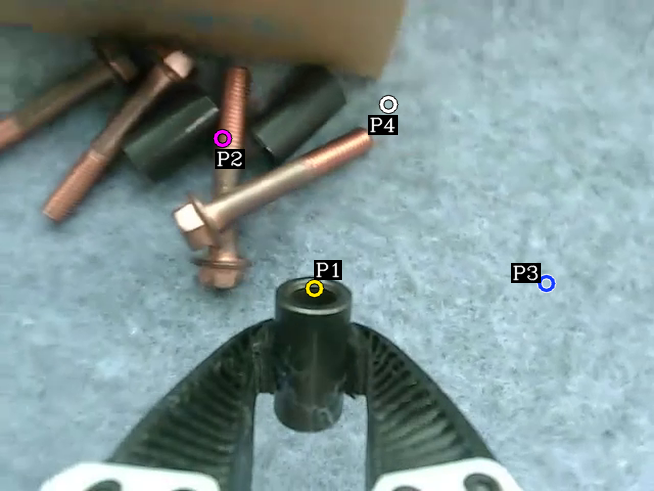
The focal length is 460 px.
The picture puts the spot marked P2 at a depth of 0.156 metres.
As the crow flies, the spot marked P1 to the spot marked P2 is 0.072 metres.
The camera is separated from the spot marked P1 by 0.113 metres.
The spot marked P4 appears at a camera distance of 0.174 metres.
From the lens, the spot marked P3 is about 0.170 metres away.
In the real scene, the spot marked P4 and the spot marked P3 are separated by 0.088 metres, point to point.
